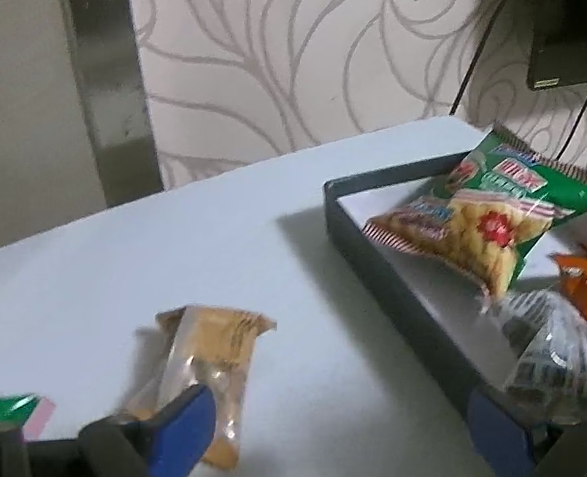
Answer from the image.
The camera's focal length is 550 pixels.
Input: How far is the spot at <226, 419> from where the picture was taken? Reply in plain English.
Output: The spot at <226, 419> lies at roughly 9.5 in from the camera.
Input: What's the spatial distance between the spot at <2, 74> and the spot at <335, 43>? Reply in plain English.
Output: The spot at <335, 43> lies at a distance from the spot at <2, 74> of about 13.4 in.
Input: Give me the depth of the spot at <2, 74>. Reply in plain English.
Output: From the look of it, the spot at <2, 74> is 15.3 in from the camera.
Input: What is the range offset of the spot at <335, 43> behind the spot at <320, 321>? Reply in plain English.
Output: Behind the spot at <320, 321>, at a greater camera distance, sits the spot at <335, 43>, by 9.8 in.
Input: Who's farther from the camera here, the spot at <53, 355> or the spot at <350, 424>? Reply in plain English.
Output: Between the spot at <53, 355> and the spot at <350, 424>, the object deeper in the scene is the spot at <53, 355>.
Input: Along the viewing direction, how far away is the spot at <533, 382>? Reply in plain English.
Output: The image puts the spot at <533, 382> at a depth of 8.9 in.
